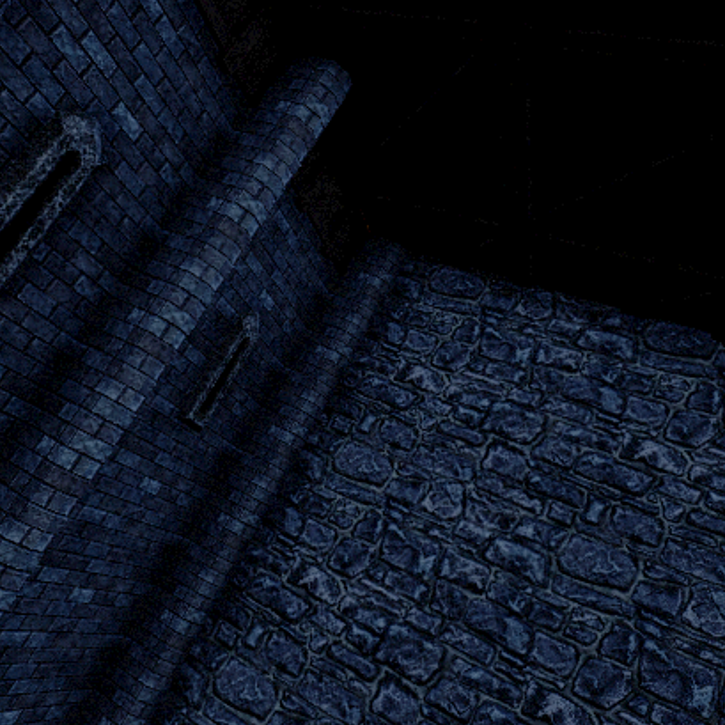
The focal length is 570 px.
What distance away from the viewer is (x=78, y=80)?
5201 mm

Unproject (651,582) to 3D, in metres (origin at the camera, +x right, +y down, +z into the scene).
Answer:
(3.61, 2.75, 6.77)

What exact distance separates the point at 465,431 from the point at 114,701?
6077 millimetres

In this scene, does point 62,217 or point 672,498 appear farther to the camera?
point 672,498

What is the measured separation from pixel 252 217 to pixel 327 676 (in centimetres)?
587

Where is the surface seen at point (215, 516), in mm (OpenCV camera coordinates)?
(-2168, 2324, 8470)

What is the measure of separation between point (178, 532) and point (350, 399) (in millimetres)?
3222

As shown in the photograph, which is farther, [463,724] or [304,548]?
[304,548]

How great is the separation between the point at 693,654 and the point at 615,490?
207 cm

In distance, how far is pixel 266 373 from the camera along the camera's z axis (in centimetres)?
895

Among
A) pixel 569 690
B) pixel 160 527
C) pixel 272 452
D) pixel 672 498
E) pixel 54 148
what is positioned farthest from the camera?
pixel 272 452

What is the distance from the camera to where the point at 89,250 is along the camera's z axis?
5.77 metres

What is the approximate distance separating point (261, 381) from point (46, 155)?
178 inches

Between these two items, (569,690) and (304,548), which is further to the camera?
(304,548)

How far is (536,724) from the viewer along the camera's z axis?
645 cm

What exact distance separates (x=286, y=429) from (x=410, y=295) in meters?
3.10

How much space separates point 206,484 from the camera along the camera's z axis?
852cm

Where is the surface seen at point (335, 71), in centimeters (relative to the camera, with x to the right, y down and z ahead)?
(-30, -345, 697)

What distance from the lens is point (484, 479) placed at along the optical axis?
794 cm

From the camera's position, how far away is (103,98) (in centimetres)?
544

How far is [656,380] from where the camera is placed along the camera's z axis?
789 centimetres

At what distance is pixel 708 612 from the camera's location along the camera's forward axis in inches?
254

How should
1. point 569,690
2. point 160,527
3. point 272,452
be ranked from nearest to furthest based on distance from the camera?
point 569,690
point 160,527
point 272,452
